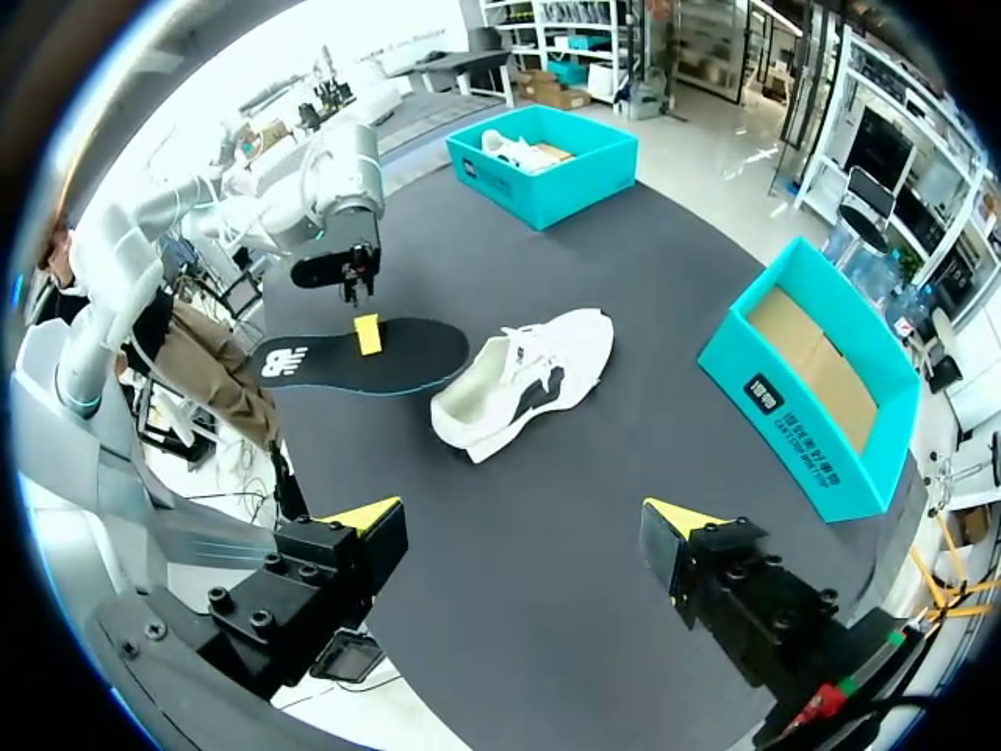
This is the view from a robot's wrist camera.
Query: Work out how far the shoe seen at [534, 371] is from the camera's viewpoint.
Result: around 396 mm
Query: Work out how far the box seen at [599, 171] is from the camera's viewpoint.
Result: around 571 mm
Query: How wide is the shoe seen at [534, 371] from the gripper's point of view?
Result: around 119 mm
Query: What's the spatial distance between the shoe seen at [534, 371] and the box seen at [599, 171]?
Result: around 487 mm
